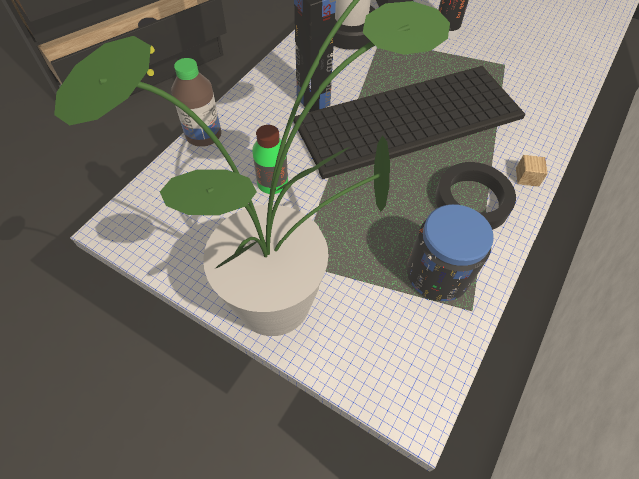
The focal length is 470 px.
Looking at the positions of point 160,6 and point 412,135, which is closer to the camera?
point 412,135

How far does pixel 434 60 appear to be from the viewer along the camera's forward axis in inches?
33.72

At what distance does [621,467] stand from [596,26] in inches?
31.20

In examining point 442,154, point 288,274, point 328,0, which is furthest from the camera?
point 442,154

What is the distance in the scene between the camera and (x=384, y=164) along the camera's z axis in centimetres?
47.5

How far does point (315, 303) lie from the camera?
23.47 inches

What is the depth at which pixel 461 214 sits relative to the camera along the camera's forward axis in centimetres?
54.4

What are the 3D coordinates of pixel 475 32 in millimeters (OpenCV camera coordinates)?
(300, -398, 905)

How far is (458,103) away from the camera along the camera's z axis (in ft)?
2.534

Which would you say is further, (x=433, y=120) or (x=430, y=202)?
(x=433, y=120)

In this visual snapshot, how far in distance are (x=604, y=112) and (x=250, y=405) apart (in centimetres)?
181.4

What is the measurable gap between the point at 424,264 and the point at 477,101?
369mm

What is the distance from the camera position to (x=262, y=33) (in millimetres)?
2192

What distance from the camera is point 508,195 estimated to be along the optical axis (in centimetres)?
66.4

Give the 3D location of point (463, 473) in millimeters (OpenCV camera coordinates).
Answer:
(374, 607, 1221)

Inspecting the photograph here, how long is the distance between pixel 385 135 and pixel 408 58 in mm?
219

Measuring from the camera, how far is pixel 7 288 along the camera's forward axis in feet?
4.837
